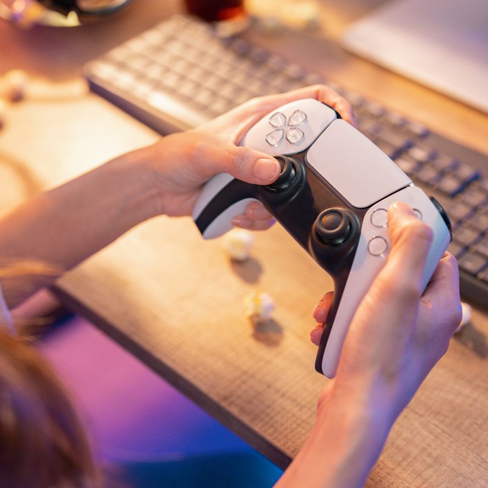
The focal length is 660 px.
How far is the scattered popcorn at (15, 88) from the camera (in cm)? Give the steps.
Edge pixels: (15, 69), (15, 103)
Physical size ≈ 3.7 cm
Apparent size = 103 - 69 = 34 px
Depth = focal length × physical size / apparent size = 660 × 3.7 / 34 = 71.8 cm
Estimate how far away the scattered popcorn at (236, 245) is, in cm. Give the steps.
Edge pixels: (239, 228), (239, 262)
Physical size ≈ 2.8 cm
Apparent size = 262 - 228 = 34 px
Depth = focal length × physical size / apparent size = 660 × 2.8 / 34 = 54.4 cm
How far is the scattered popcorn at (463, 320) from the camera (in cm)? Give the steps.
Edge pixels: (463, 302), (457, 333)
Physical size ≈ 2.4 cm
Apparent size = √((463 - 457)² + (333 - 302)²) = 32 px
Depth = focal length × physical size / apparent size = 660 × 2.4 / 32 = 49.5 cm
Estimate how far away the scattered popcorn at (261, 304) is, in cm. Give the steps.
Edge pixels: (245, 305), (274, 305)
Physical size ≈ 2.3 cm
Apparent size = 274 - 245 = 29 px
Depth = focal length × physical size / apparent size = 660 × 2.3 / 29 = 52.3 cm
